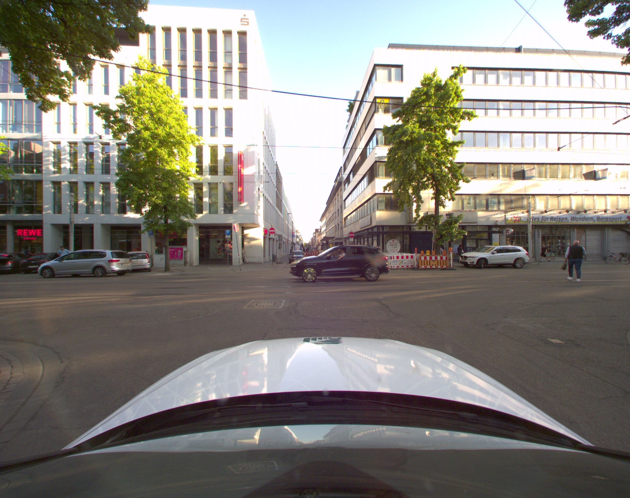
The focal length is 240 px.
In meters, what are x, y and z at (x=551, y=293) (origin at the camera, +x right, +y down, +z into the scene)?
(7.45, 1.47, 7.58)

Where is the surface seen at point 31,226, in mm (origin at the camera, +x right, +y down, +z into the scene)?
(-29138, -2075, 23832)

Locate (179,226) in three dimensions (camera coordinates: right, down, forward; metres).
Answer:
(-10.69, -1.57, 17.99)

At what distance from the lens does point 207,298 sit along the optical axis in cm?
754

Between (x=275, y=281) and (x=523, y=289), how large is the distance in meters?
9.71

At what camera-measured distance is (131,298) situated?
773 cm

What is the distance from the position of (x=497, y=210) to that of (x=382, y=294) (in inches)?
875

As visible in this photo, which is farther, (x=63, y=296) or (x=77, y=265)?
(x=77, y=265)

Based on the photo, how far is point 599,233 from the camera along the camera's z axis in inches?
960

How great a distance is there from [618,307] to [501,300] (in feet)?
8.01

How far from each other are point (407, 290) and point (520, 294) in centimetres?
339

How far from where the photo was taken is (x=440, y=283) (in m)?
10.1

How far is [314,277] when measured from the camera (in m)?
10.8

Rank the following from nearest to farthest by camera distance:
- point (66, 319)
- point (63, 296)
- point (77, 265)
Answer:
point (66, 319) < point (63, 296) < point (77, 265)

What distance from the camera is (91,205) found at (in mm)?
21221

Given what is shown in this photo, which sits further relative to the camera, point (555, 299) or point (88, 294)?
point (88, 294)

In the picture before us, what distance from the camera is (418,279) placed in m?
11.2

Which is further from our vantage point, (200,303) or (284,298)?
(284,298)

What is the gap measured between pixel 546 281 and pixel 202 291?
47.1 feet

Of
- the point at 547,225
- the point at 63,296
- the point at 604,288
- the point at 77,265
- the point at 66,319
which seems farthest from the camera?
the point at 547,225

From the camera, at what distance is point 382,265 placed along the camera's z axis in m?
11.3

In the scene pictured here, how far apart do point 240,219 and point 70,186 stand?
49.7 feet

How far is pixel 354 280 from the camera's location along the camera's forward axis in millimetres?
10846
